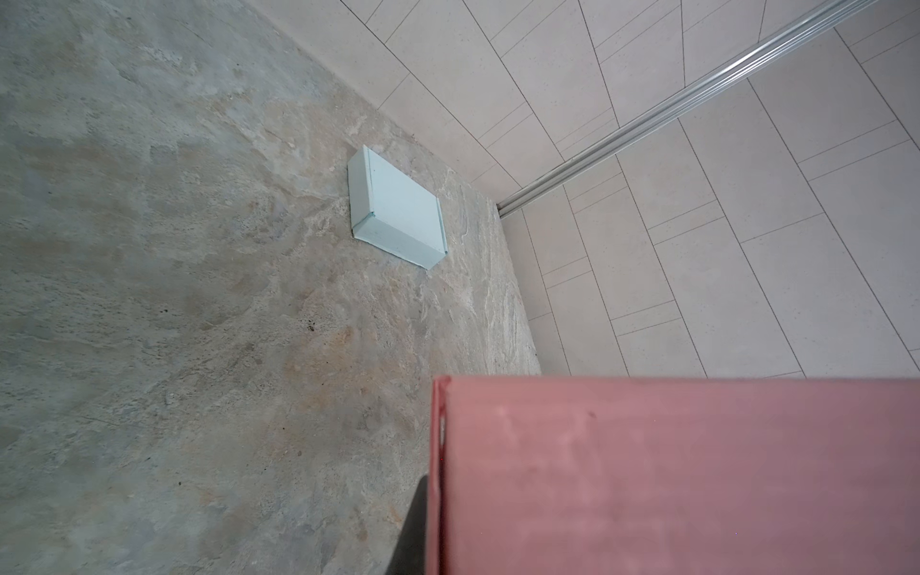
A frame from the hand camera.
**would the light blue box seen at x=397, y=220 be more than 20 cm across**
No.

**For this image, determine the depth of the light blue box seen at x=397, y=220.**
Roughly 42.8 cm.

